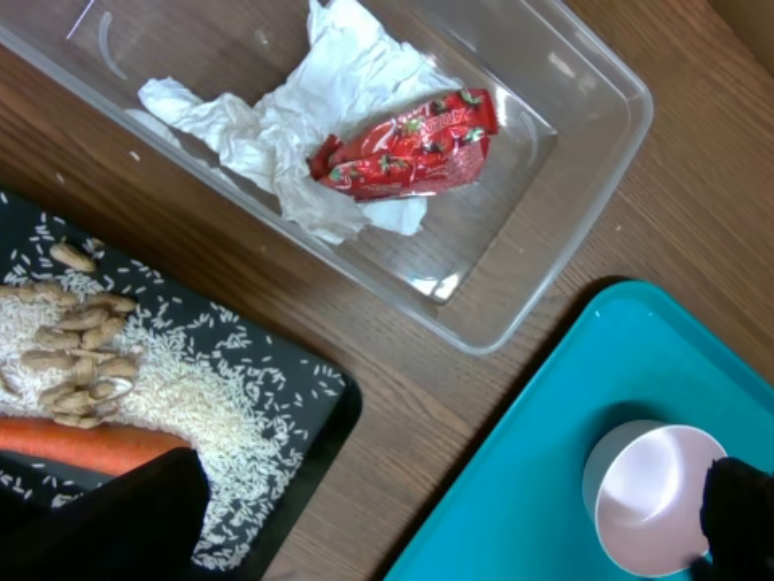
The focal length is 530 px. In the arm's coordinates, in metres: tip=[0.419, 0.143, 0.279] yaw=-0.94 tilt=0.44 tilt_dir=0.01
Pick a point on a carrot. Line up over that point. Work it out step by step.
Carrot: pixel (112, 449)
Spot straight below the gripper: (349, 300)
Gap right in the picture ≈ -0.147 m
Gap up in the picture ≈ -0.088 m
Picture right, in the arm's axes = (cos(yaw), sin(yaw)) = (cos(-0.94), sin(-0.94)) = (0.590, -0.808)
Picture up, in the arm's axes = (-sin(yaw), cos(yaw)) = (0.808, 0.590)
Move = gap right × picture right + gap up × picture up = -0.147 × (0.590, -0.808) + (-0.088) × (0.808, 0.590) = (-0.158, 0.067) m
Target = tip + move = (0.419, 0.143) + (-0.158, 0.067) = (0.261, 0.210) m
Distance to move = √((-0.158)² + 0.067²) = 0.172 m
Lined up to begin with (within 0.02 m)? 0.172 ≥ 0.02, so no
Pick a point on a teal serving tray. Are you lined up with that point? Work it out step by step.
Teal serving tray: pixel (639, 365)
Spot straight below the gripper: (349, 300)
Gap right in the picture ≈ 0.232 m
Gap up in the picture ≈ -0.058 m
Picture right, in the arm's axes = (cos(yaw), sin(yaw)) = (cos(-0.94), sin(-0.94)) = (0.590, -0.808)
Picture up, in the arm's axes = (-sin(yaw), cos(yaw)) = (0.808, 0.590)
Move = gap right × picture right + gap up × picture up = 0.232 × (0.590, -0.808) + (-0.058) × (0.808, 0.590) = (0.090, -0.222) m
Target = tip + move = (0.419, 0.143) + (0.090, -0.222) = (0.509, -0.079) m
Distance to move = √(0.090² + (-0.222)²) = 0.240 m
Lined up (within 0.02 m)? 0.240 ≥ 0.02, so no
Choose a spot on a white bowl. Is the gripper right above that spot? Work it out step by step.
White bowl: pixel (653, 457)
Spot straight below the gripper: (349, 300)
Gap right in the picture ≈ 0.235 m
Gap up in the picture ≈ -0.129 m
Picture right, in the arm's axes = (cos(yaw), sin(yaw)) = (cos(-0.94), sin(-0.94)) = (0.590, -0.808)
Picture up, in the arm's axes = (-sin(yaw), cos(yaw)) = (0.808, 0.590)
Move = gap right × picture right + gap up × picture up = 0.235 × (0.590, -0.808) + (-0.129) × (0.808, 0.590) = (0.034, -0.266) m
Target = tip + move = (0.419, 0.143) + (0.034, -0.266) = (0.453, -0.123) m
Distance to move = √(0.034² + (-0.266)²) = 0.268 m
Lined up (within 0.02 m)? 0.268 ≥ 0.02, so no
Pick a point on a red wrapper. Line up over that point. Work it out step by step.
Red wrapper: pixel (416, 155)
Spot straight below the gripper: (349, 300)
Gap right in the picture ≈ 0.035 m
Gap up in the picture ≈ 0.092 m
Picture right, in the arm's axes = (cos(yaw), sin(yaw)) = (cos(-0.94), sin(-0.94)) = (0.590, -0.808)
Picture up, in the arm's axes = (-sin(yaw), cos(yaw)) = (0.808, 0.590)
Move = gap right × picture right + gap up × picture up = 0.035 × (0.590, -0.808) + 0.092 × (0.808, 0.590) = (0.095, 0.026) m
Target = tip + move = (0.419, 0.143) + (0.095, 0.026) = (0.514, 0.169) m
Distance to move = √(0.095² + 0.026²) = 0.098 m
Lined up to begin with (within 0.02 m)? 0.098 ≥ 0.02, so no
